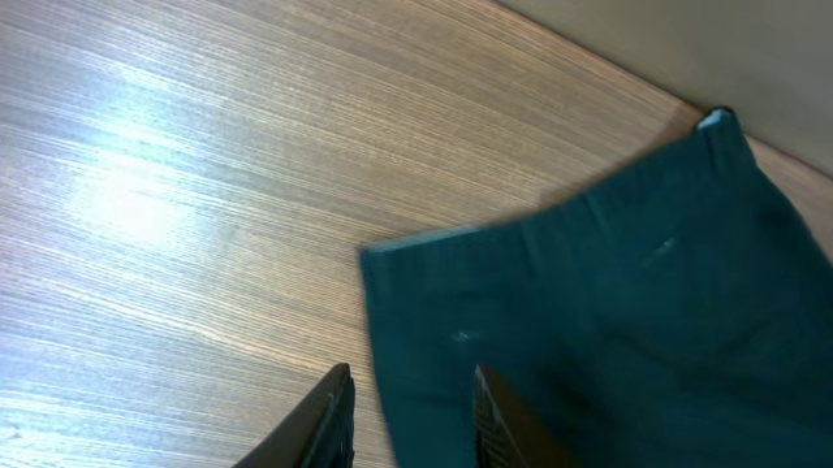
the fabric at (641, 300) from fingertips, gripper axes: Right: 23 centimetres / down: 18 centimetres / forward: 30 centimetres.
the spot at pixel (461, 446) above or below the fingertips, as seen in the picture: Below.
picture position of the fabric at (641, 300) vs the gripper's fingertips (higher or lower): Higher.
